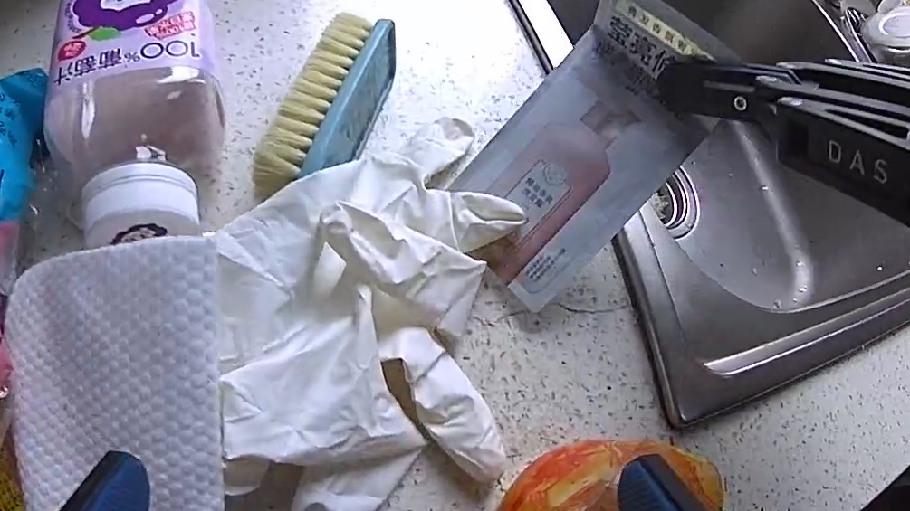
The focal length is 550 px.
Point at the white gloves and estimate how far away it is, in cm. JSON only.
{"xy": [343, 302], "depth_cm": 17.2}
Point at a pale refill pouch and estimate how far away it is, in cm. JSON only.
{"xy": [588, 157], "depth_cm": 19.2}
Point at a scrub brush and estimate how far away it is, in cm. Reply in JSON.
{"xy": [326, 93], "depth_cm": 18.8}
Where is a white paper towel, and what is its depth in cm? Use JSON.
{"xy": [118, 392], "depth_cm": 14.0}
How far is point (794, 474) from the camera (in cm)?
19.9
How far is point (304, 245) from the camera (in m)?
0.17
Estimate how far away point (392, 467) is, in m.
0.18
